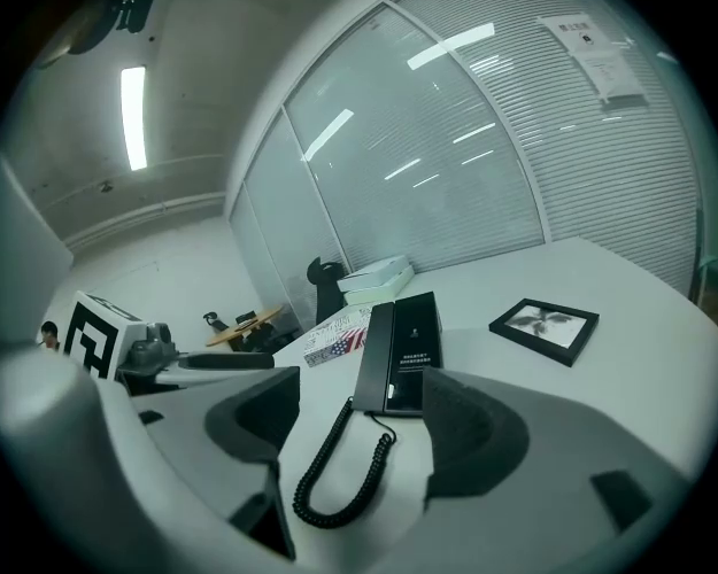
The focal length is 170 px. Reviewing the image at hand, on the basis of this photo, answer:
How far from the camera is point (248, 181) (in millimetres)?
1664

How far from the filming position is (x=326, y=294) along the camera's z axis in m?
1.208

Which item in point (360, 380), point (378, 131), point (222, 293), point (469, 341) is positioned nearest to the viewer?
point (360, 380)

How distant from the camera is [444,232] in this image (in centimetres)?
75.4

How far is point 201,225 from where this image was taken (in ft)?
7.337

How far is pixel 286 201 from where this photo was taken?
135.6cm

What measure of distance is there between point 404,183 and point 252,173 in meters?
1.795

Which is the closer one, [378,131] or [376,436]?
[376,436]

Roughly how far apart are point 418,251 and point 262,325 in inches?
90.42

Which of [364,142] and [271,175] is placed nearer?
[364,142]

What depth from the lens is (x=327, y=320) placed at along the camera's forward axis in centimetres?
70.9

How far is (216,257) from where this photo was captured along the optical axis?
7.729 feet

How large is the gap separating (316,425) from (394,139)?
108.3cm

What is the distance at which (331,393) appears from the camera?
0.925ft

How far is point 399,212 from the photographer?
84.7 centimetres

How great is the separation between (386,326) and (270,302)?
2.503m

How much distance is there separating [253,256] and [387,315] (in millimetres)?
2515

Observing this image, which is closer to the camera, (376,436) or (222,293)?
(376,436)

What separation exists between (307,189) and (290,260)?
723 mm

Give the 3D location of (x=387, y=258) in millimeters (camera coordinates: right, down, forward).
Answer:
(162, -159, 967)

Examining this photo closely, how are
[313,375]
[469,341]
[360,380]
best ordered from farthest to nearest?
[313,375], [469,341], [360,380]

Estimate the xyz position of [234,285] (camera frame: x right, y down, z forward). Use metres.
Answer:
(-2.023, -0.026, 2.487)

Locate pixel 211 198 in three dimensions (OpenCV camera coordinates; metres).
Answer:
(-2.383, -1.443, 2.129)
